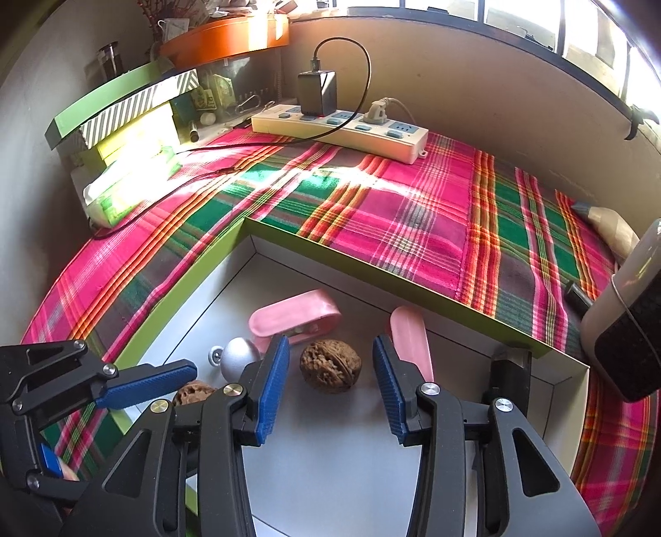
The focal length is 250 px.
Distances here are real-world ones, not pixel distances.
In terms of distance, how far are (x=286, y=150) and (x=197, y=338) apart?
0.251 meters

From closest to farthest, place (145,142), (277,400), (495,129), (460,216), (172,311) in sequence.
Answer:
(277,400)
(172,311)
(460,216)
(145,142)
(495,129)

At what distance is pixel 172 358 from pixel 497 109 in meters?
0.521

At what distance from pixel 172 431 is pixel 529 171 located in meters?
0.531

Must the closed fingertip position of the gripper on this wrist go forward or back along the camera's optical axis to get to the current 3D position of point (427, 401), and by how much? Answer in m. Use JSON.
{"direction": "back", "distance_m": 0.058}

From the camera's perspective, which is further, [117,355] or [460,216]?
[460,216]

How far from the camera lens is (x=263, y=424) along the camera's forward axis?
6.9 centimetres

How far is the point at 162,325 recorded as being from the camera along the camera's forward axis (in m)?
0.123

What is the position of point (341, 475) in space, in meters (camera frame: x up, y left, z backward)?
(-0.099, -0.007, -0.098)

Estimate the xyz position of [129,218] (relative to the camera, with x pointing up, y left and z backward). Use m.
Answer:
(0.070, 0.238, -0.230)

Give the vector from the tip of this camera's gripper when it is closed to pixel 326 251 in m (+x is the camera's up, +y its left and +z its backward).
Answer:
(0.051, 0.002, -0.010)

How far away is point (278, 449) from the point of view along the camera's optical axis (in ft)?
0.351

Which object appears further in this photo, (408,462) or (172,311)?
(172,311)

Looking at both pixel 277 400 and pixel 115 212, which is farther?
pixel 115 212

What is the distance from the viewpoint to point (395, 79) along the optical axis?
34.3 cm

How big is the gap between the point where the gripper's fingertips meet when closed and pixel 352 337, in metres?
0.018

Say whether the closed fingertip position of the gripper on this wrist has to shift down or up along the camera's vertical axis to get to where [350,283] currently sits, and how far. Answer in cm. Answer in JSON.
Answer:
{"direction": "up", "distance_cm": 3.3}

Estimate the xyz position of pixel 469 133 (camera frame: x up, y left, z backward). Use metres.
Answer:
(0.250, -0.245, -0.343)

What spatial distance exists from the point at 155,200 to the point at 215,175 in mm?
83

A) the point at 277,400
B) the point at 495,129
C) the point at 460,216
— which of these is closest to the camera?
the point at 277,400

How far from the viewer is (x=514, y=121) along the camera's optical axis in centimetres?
27.5

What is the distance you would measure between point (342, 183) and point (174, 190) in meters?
0.197

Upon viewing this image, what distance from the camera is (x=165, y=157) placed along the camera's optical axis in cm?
25.2

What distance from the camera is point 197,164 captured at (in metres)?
0.286

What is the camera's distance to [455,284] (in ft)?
0.538

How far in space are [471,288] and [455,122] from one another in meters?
0.353

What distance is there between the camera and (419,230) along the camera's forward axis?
0.636ft
